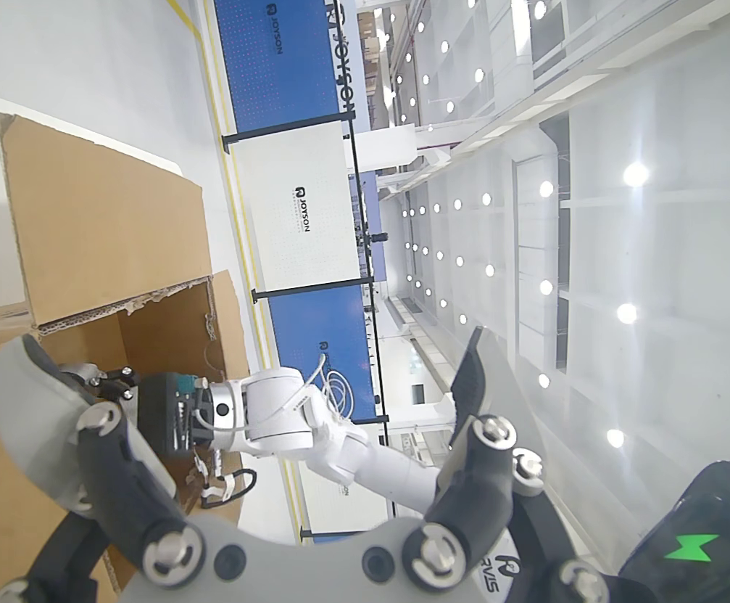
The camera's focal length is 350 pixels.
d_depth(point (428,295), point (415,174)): 1.16 m
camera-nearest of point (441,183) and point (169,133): point (169,133)
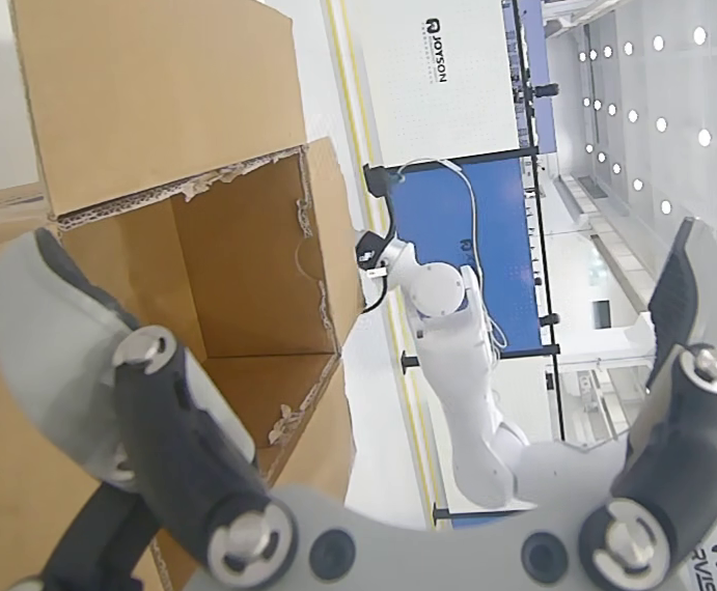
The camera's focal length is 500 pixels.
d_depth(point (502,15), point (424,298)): 1.93 m
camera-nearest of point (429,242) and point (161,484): point (161,484)
